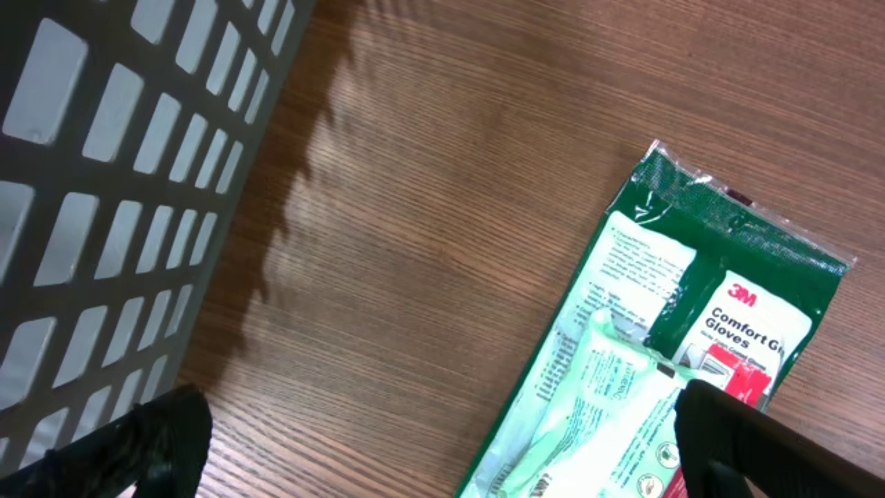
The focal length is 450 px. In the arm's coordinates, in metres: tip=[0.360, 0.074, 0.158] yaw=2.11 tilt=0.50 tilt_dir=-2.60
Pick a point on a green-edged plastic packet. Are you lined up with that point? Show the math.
Green-edged plastic packet: at (711, 277)
Spot straight below the gripper: (443, 319)
Gap right in the picture ≈ 0.152 m
Gap up in the picture ≈ 0.026 m
Picture right, in the arm's axes = (cos(yaw), sin(yaw)) = (cos(2.11), sin(2.11)) = (-0.513, 0.858)
Picture up, in the arm's axes = (-sin(yaw), cos(yaw)) = (-0.858, -0.513)
Move = gap right × picture right + gap up × picture up = 0.152 × (-0.513, 0.858) + 0.026 × (-0.858, -0.513) = (-0.100, 0.117) m
Goal = tip + move = (0.360, 0.074) + (-0.100, 0.117) = (0.260, 0.191) m
Distance to move = √((-0.100)² + 0.117²) = 0.154 m
Lined up (within 0.02 m)? 0.154 ≥ 0.02, so no
